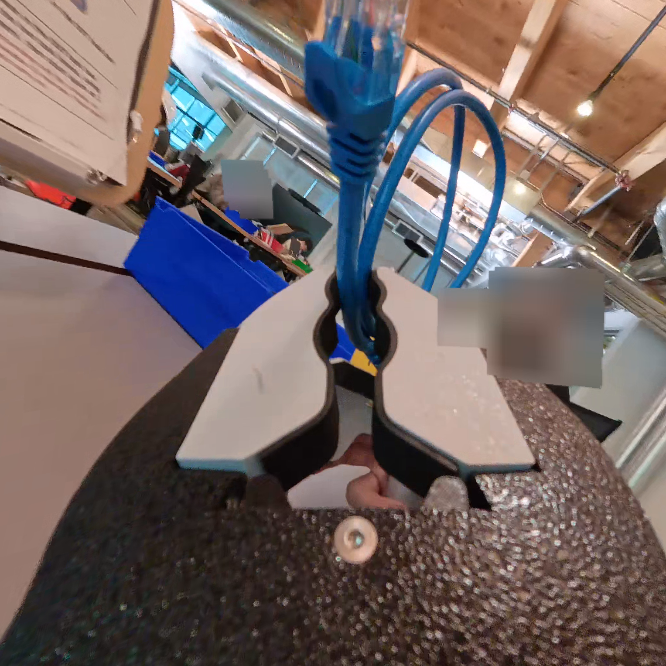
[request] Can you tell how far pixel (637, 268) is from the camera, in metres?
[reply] 3.058 m
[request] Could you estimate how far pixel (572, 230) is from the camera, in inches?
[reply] 130.6 in
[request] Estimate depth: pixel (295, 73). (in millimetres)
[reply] 3996 mm
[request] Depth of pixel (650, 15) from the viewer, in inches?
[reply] 75.1 in
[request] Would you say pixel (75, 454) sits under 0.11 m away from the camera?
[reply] no
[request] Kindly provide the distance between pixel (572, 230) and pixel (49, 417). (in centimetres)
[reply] 421.4 cm
